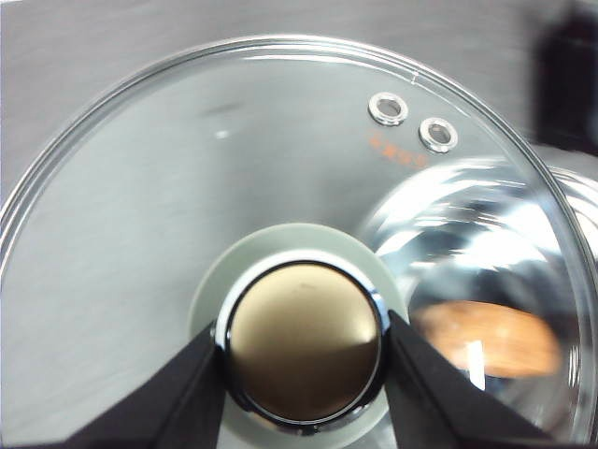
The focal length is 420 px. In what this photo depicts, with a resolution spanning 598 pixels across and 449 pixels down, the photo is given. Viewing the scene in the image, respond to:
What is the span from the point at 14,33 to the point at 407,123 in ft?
1.673

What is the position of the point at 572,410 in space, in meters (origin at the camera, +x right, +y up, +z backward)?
(0.103, -0.073, -0.167)

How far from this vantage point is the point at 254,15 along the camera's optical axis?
1.623 ft

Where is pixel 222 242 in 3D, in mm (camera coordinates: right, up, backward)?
(-89, -19, -426)

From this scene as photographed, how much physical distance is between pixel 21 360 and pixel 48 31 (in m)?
0.357

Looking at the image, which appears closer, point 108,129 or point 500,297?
point 500,297

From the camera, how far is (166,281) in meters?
0.415

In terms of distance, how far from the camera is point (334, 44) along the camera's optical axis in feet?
0.594

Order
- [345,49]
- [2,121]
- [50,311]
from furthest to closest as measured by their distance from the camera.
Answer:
1. [2,121]
2. [50,311]
3. [345,49]

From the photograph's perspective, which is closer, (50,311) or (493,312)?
(493,312)

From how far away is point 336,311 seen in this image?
108 millimetres

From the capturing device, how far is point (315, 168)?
1.472 ft

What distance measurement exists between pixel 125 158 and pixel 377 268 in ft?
1.269

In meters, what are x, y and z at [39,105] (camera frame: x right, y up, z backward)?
(-0.291, 0.127, -0.457)

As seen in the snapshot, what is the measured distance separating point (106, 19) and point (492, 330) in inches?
20.30

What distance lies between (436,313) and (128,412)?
27.7 centimetres

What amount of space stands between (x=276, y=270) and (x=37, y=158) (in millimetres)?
114

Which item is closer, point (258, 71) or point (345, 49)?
point (345, 49)

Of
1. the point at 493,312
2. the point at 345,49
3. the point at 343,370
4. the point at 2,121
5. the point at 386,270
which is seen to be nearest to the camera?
the point at 343,370

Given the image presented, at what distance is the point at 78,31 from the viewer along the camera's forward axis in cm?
48.3

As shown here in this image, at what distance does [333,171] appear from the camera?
1.471 feet

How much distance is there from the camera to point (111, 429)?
0.243 feet

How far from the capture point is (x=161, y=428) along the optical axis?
0.075 meters
